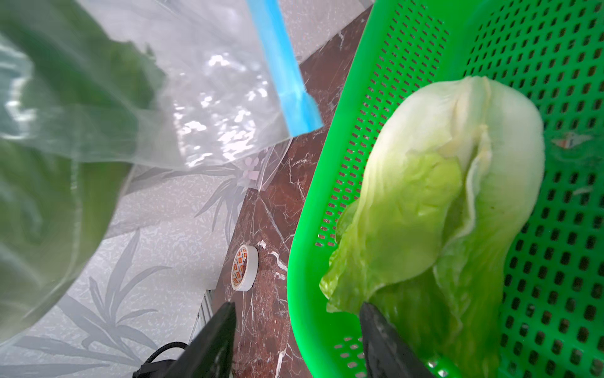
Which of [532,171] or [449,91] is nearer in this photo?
[532,171]

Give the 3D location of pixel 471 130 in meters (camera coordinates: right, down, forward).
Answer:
(0.098, -0.031, 0.117)

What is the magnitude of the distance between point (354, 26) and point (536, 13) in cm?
31.3

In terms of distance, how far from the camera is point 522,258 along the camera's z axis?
0.14m

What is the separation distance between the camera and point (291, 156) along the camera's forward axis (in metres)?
0.49

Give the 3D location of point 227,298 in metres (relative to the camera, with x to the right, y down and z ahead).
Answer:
(-0.174, 0.260, 0.548)

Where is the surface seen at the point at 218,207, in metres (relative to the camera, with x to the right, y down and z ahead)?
(-0.257, 0.052, 0.717)

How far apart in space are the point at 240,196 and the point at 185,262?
0.26 meters

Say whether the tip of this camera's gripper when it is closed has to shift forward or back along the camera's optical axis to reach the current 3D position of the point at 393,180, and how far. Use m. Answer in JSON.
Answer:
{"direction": "forward", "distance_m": 0.034}

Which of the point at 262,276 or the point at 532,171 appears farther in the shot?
the point at 262,276

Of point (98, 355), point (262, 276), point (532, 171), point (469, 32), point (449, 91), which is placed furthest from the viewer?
point (98, 355)

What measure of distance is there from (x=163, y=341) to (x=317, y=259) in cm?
74.8

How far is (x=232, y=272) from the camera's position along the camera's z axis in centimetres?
51.0

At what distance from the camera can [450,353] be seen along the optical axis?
94 mm

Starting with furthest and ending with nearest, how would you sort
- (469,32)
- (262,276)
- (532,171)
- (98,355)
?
1. (98,355)
2. (262,276)
3. (469,32)
4. (532,171)

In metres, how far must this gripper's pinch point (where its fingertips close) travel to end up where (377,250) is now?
0.05

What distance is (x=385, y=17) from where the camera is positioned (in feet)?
0.66

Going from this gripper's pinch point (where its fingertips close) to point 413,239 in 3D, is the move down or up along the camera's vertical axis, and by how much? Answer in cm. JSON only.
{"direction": "up", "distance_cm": 3.0}

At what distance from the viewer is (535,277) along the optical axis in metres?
0.14

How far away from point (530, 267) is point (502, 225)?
0.06 meters

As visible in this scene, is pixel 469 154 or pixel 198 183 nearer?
pixel 469 154

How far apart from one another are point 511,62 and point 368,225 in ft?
0.63

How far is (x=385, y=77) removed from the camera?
0.21m

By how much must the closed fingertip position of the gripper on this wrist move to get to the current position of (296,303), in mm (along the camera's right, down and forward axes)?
(1, 37, 83)

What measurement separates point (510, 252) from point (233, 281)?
0.48 m

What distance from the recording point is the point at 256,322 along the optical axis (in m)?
0.40

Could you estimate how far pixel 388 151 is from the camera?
5.70 inches
